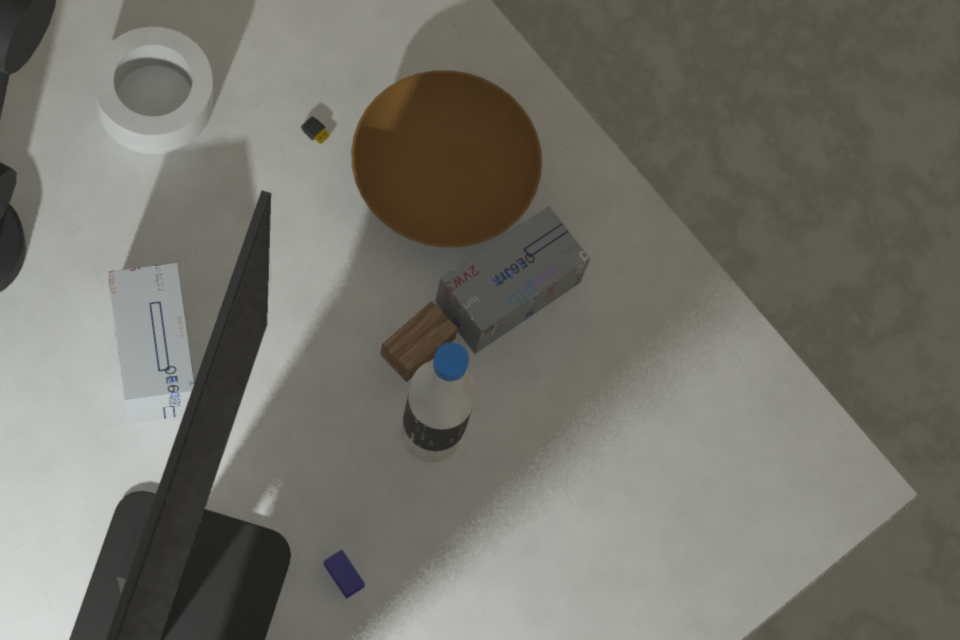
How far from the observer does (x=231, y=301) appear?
1823 millimetres

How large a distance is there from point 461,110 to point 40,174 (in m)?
0.418

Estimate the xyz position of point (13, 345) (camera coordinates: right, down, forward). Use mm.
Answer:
(-443, 24, 2256)

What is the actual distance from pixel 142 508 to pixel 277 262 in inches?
10.93

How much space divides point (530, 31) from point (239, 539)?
1335 mm

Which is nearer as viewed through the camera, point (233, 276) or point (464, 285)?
point (233, 276)

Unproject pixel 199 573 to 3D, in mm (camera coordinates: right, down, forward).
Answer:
(-259, 234, 2193)

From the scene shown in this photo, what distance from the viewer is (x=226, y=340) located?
1853mm

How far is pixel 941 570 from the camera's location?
10.370ft

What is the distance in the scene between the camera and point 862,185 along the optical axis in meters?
3.329

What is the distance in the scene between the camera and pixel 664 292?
2.335 meters

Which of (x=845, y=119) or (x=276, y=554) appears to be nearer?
(x=276, y=554)

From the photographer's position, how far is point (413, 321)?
226.4cm

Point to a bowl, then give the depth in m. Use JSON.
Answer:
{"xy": [446, 158], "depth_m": 2.354}

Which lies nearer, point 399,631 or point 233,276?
point 233,276

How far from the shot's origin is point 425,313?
226.7cm

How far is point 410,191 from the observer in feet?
7.676

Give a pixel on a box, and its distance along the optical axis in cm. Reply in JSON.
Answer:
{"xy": [151, 341], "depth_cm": 219.1}

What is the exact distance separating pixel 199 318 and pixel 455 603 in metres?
0.369
